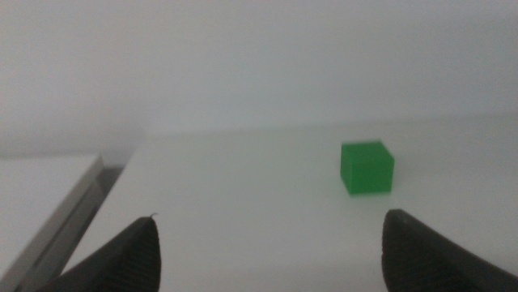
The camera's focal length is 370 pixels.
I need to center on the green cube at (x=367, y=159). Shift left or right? Looks like right.
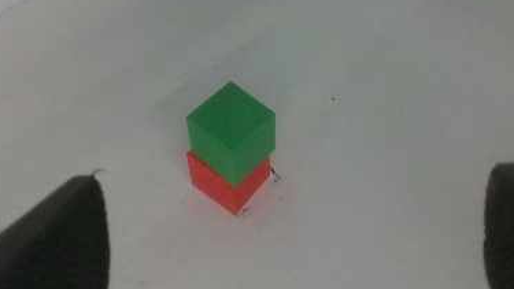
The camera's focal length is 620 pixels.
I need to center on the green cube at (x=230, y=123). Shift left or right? Looks like left.
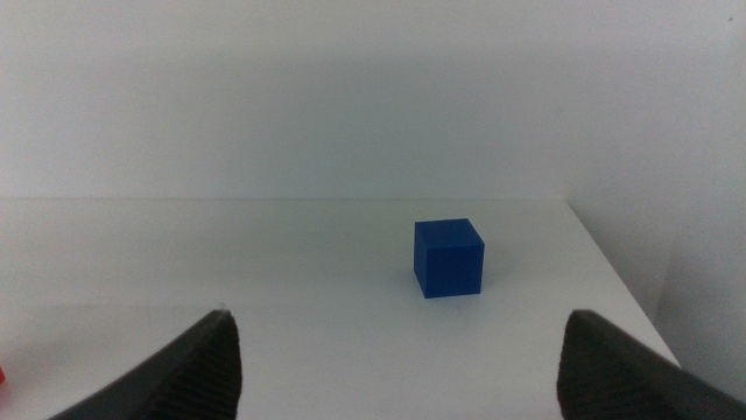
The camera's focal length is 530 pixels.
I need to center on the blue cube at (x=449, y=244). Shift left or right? Looks like right.
